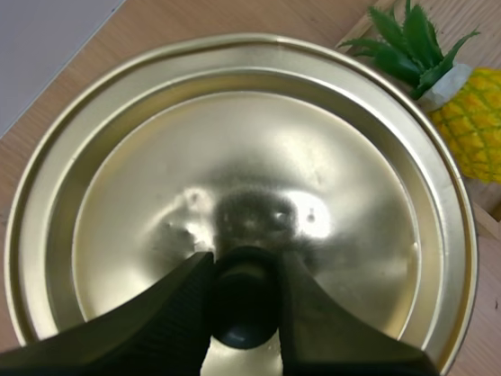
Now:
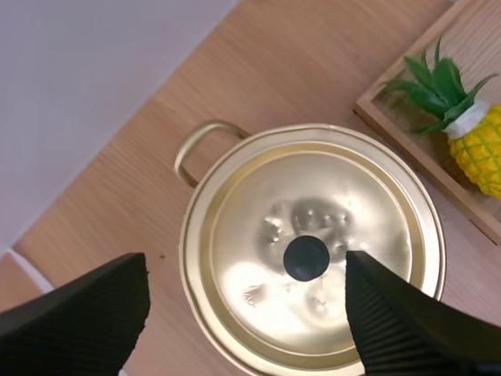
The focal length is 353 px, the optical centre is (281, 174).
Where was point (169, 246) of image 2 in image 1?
hidden
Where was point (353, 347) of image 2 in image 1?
hidden
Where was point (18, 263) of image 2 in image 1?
out of view
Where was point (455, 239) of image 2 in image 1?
hidden
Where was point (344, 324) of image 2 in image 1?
hidden
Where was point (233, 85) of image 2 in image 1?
hidden
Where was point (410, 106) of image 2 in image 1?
hidden
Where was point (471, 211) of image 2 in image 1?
hidden
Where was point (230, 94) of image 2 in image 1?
hidden
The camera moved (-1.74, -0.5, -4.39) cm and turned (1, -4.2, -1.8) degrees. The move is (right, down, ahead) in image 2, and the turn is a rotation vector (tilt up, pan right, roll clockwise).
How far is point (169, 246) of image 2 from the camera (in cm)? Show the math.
Match in image 1: hidden, so can't triangulate
Depth ≈ 27.7 cm
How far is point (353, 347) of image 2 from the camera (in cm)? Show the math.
Match in image 1: hidden, so can't triangulate
Depth ≈ 19.5 cm
